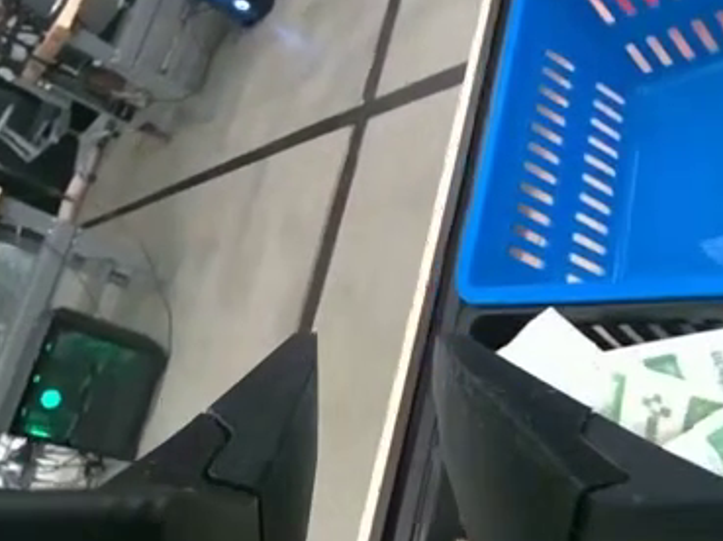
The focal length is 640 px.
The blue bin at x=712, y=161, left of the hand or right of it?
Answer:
right
